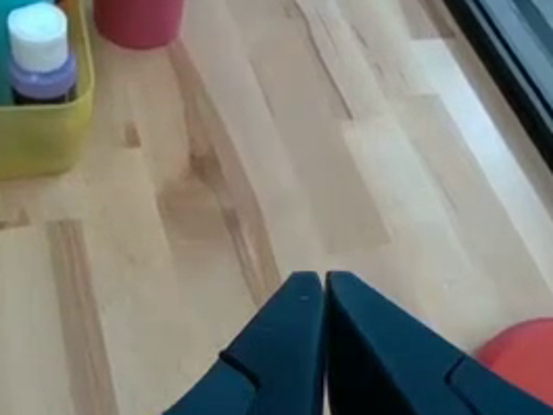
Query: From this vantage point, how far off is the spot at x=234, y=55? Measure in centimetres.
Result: 47.2 cm
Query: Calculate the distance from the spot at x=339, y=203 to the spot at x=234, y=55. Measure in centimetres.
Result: 13.4 cm
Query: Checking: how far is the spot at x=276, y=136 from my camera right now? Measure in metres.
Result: 0.438 m
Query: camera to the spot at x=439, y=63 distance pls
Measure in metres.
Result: 0.512 m
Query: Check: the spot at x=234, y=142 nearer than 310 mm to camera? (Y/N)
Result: N
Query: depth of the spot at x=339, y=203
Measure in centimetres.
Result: 42.0 cm
